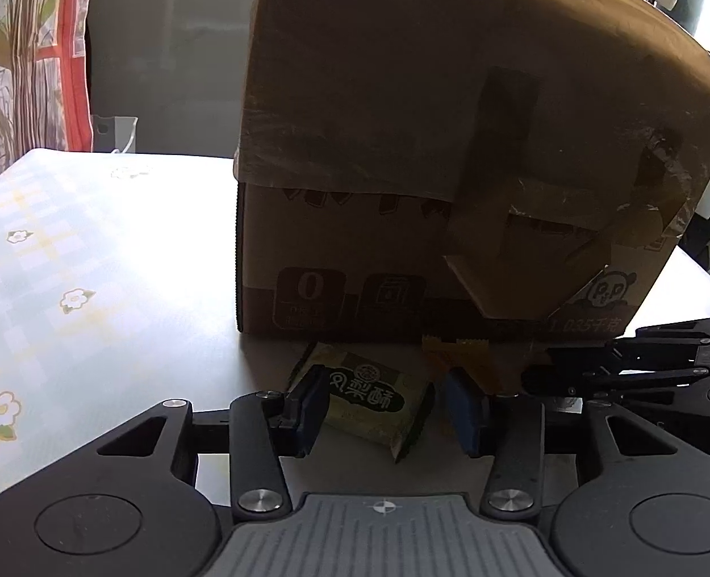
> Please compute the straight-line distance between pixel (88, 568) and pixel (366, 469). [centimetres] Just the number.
15.6
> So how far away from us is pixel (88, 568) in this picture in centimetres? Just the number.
4.1
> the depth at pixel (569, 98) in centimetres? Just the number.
16.6
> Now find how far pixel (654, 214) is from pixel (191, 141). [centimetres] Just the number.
143.6
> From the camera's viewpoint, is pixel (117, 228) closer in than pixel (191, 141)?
Yes
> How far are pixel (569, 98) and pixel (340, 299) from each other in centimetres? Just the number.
15.5
